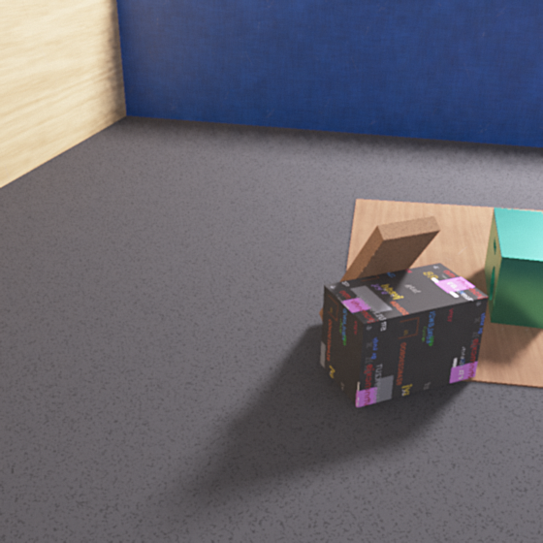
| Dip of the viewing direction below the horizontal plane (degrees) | 27 |
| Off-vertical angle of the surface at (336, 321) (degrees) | 0 |
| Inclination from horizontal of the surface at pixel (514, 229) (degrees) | 0 |
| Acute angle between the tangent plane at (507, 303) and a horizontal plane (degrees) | 90 |
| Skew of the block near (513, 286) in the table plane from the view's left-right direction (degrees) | 78 |
